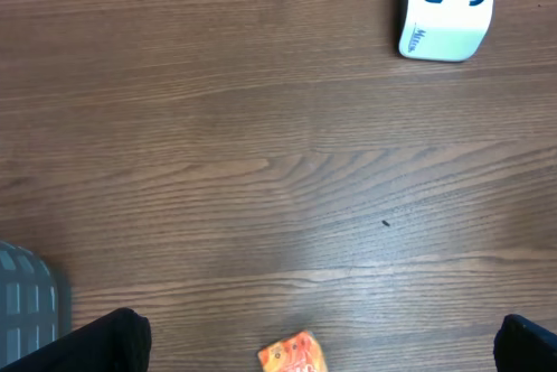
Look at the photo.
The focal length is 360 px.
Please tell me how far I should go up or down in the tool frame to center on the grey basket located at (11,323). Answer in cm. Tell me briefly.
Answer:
The gripper should go 11.4 centimeters down.
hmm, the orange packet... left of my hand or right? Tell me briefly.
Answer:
Left.
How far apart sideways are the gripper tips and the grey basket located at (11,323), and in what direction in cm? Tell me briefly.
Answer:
21.5 centimeters left, more or less.
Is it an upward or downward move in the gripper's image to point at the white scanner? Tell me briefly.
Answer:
Move the hand up.
